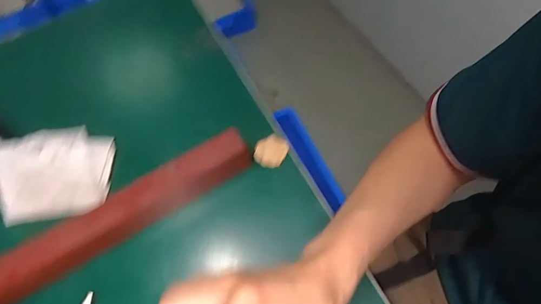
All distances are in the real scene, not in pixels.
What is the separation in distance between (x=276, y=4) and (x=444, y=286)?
147.7 cm

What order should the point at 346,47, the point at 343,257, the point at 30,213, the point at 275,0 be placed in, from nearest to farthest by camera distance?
1. the point at 343,257
2. the point at 30,213
3. the point at 275,0
4. the point at 346,47

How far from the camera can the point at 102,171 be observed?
1.187 ft

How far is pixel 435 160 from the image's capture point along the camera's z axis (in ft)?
1.035

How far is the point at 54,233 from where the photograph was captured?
30.1 centimetres

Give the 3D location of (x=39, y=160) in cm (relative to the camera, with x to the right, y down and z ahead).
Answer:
(-22.4, 0.9, 35.4)

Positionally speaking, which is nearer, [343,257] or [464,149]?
[343,257]

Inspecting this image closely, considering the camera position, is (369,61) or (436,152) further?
(369,61)

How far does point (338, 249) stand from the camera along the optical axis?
0.833ft

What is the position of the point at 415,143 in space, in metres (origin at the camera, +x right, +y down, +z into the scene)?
(0.128, -0.007, 0.323)

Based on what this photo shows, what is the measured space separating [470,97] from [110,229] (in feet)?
1.023

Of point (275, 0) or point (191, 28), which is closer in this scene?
point (191, 28)

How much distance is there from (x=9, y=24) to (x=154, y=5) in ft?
2.755

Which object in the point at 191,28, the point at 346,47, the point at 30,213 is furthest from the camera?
the point at 346,47

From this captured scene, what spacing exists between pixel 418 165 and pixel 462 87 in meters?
0.073

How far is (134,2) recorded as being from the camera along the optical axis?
0.487m

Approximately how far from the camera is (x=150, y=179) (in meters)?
0.315

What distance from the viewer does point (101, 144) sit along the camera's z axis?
1.237ft

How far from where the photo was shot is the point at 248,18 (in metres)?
1.438

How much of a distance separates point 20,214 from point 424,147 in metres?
0.373

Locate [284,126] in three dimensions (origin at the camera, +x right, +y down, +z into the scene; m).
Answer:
(0.040, -0.071, 1.032)

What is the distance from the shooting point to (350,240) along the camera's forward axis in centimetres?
26.0

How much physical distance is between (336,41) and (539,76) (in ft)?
5.625
